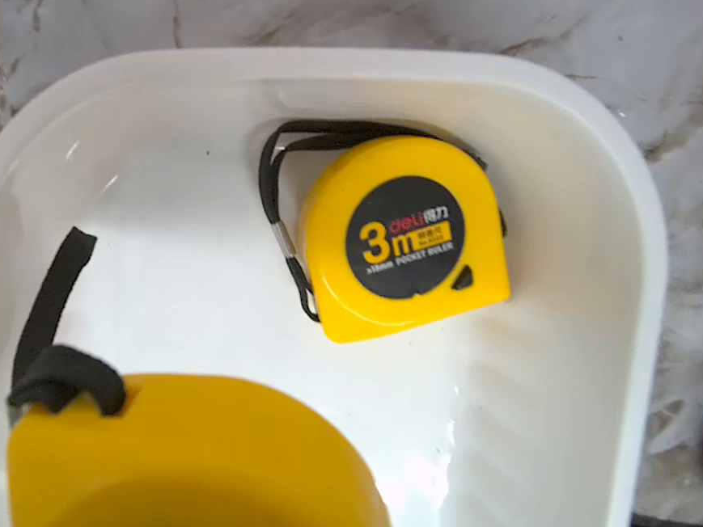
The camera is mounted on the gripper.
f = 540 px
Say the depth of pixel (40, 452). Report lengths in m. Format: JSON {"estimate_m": 0.062}
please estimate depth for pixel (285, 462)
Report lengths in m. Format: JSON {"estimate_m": 0.068}
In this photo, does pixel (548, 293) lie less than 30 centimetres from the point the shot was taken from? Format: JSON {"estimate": true}
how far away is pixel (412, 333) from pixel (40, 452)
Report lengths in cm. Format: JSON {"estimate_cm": 15.2}
